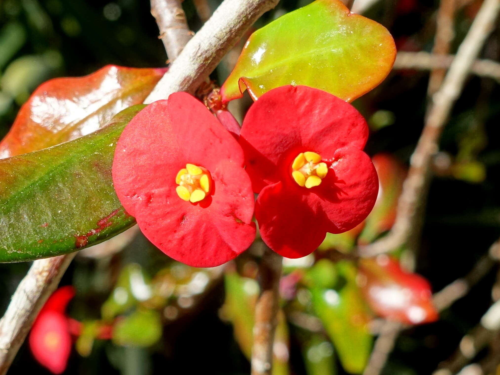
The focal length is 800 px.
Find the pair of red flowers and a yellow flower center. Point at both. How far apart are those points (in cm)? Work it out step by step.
Pair of red flowers: pixel (218, 186), depth ≈ 12.3 cm
Yellow flower center: pixel (309, 170), depth ≈ 12.5 cm
Gap across the image ≈ 1.4 cm
Depth gap = 12.5 − 12.3 = 0.2 cm
Total distance = √(gap across the image² + depth gap²) = √(1.4² + 0.2²) = 1.4 cm
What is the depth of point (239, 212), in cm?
12.0
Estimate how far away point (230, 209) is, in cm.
12.2
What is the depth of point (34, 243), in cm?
12.2
